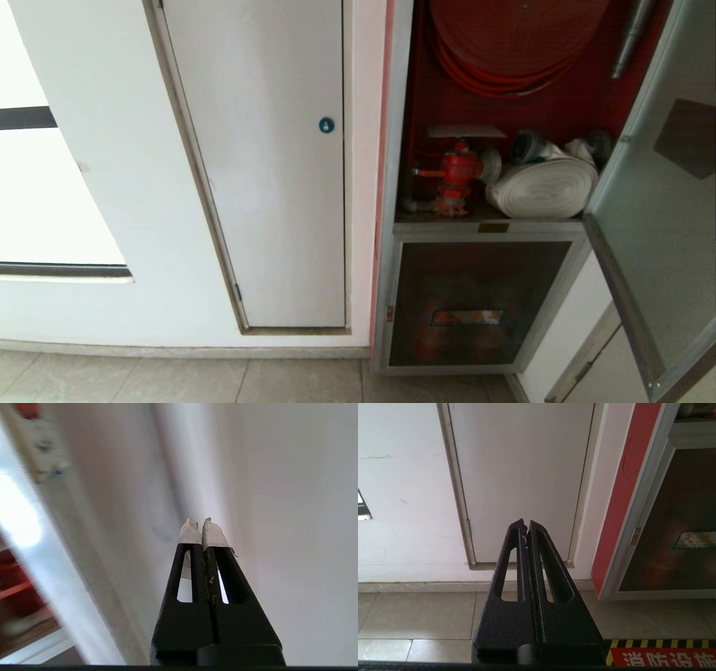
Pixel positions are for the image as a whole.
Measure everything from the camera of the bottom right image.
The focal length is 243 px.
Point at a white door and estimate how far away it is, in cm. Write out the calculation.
Pixel: (518, 476)
Edge pixels: (462, 481), (580, 481)
Size in pixels = 580 - 462 = 118 px
Physical size ≈ 49.4 cm
Distance from the camera = focal length · physical size / size in pixels = 243 · 49.4 / 118 = 101.7 cm
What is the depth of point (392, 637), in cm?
125.7
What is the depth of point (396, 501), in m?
1.069
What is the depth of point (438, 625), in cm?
128.6
